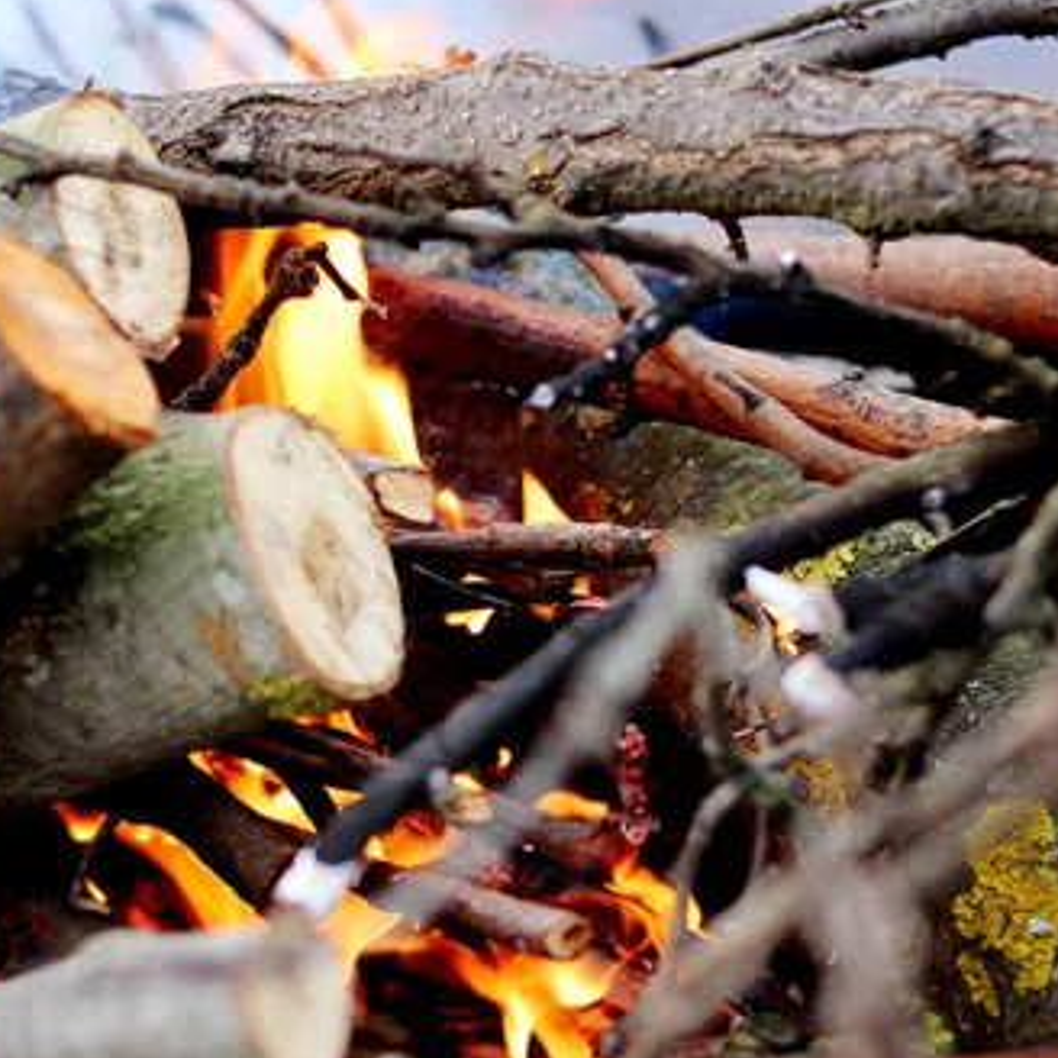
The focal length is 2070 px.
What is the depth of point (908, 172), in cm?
48.3
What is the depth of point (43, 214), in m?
0.481
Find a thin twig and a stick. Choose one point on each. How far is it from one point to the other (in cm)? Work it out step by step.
Thin twig: at (717, 379), depth ≈ 63.8 cm
Stick: at (659, 388), depth ≈ 65.2 cm
Gap across the image ≈ 1.7 cm
Depth gap = 65.2 - 63.8 = 1.4 cm
Straight-line distance = sqrt(gap across the image^2 + depth gap^2) = sqrt(1.7^2 + 1.4^2) = 2.2 cm
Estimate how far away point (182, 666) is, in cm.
44.3
